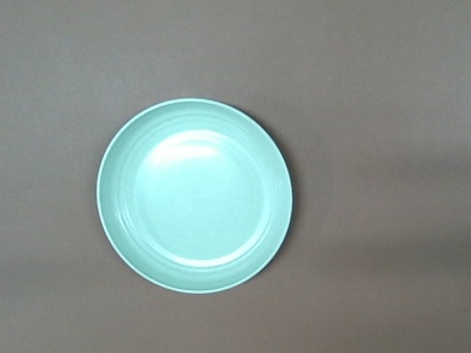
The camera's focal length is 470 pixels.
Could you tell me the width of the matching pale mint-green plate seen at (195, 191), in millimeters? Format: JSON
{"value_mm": 198}
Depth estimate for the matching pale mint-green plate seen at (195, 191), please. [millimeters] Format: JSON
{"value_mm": 494}
